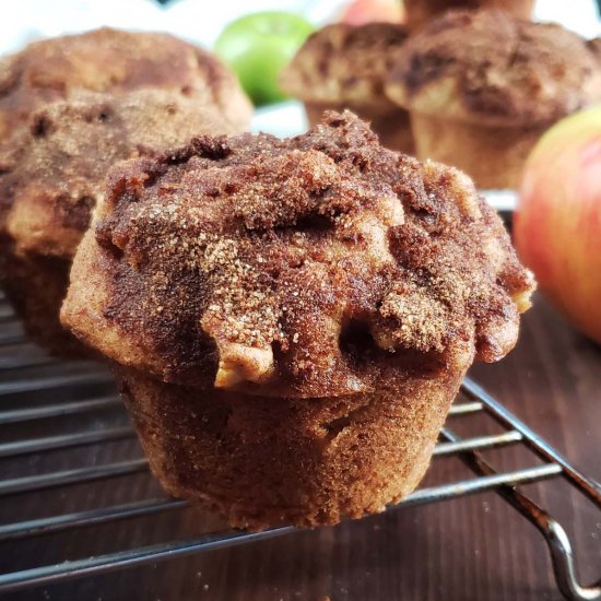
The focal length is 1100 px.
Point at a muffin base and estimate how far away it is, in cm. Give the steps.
Pixel: (291, 446)
Edge pixels: (143, 446), (432, 446)
Span in pixels = 432 - 143 = 289 px
Real span: about 6.2 cm
Distance = focal length * real span / span in pixels = 1100 * 6.2 / 289 = 23.6 cm
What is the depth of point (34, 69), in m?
0.334
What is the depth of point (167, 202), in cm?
22.5
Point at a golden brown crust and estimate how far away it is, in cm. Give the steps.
Pixel: (295, 267)
Edge pixels: (75, 263), (528, 273)
Span in pixels = sqrt((528 - 75)^2 + (273 - 263)^2) = 453 px
Real span: about 9.0 cm
Distance = focal length * real span / span in pixels = 1100 * 9.0 / 453 = 21.9 cm
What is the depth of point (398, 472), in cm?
24.4
